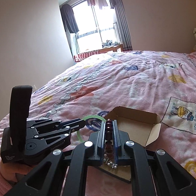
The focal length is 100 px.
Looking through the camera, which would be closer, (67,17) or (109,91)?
(109,91)

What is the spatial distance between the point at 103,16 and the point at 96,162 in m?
3.037

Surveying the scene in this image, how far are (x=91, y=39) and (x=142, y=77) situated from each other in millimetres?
2694

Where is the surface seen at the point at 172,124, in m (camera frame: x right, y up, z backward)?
(0.250, -0.093, -0.269)

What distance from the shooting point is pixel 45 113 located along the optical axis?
0.511m

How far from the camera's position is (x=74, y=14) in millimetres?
2241

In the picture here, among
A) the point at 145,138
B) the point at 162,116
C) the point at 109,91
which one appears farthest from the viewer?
the point at 109,91

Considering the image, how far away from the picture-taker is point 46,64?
1.702 meters

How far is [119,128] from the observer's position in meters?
0.312

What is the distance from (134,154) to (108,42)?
2.556 metres

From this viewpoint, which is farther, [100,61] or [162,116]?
[100,61]

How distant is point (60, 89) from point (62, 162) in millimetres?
728

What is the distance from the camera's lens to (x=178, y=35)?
1.074 metres

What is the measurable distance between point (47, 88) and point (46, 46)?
133.5 centimetres

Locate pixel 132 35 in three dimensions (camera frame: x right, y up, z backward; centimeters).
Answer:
(63.5, 121.1, -159.2)

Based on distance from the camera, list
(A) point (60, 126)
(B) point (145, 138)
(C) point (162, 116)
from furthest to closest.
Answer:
(C) point (162, 116) > (B) point (145, 138) > (A) point (60, 126)

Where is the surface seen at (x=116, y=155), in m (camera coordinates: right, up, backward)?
(0.014, -0.046, -0.071)

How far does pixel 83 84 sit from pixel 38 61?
144.9cm

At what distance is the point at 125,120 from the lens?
34.3 cm

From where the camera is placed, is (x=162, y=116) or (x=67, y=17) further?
(x=67, y=17)

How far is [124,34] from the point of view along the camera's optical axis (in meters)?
2.023

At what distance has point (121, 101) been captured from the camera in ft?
1.449

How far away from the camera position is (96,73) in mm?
805
